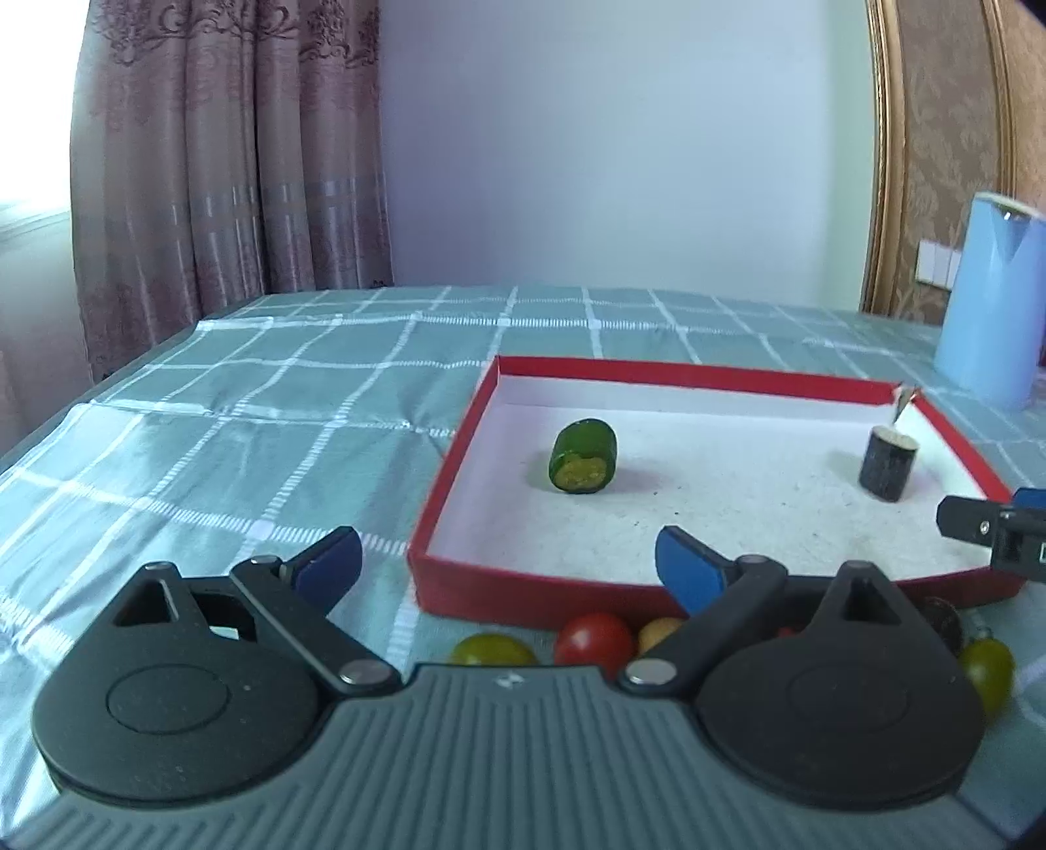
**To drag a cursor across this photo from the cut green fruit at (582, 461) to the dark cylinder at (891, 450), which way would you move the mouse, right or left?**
right

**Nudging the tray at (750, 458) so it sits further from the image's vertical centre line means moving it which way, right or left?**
right

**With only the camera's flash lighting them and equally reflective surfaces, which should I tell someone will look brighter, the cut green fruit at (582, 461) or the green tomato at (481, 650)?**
the green tomato

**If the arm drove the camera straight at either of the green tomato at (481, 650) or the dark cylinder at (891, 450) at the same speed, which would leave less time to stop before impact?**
the green tomato

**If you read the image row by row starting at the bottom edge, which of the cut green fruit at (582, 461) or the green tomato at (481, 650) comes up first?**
the green tomato

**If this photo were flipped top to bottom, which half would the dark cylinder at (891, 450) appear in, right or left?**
right

